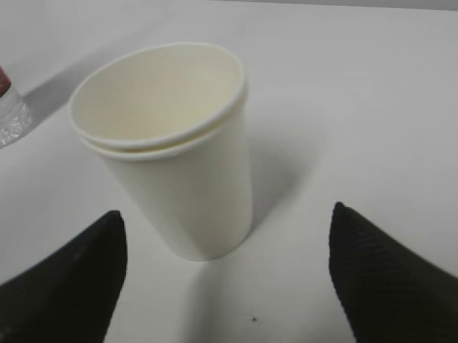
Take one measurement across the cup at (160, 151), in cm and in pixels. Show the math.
Physical span: about 9.7 cm
Edges: (156, 47), (164, 239)
Span in pixels = sqrt((164 - 156)^2 + (239 - 47)^2) = 192 px
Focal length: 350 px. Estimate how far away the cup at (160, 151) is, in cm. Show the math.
Depth = focal length * physical span / span in pixels = 350 * 9.7 / 192 = 17.7 cm
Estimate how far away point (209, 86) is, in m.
0.17
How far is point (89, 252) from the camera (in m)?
0.09
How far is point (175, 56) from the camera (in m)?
0.17
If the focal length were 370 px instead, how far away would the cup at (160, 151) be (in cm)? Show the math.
Depth = focal length * physical span / span in pixels = 370 * 9.7 / 192 = 18.7 cm
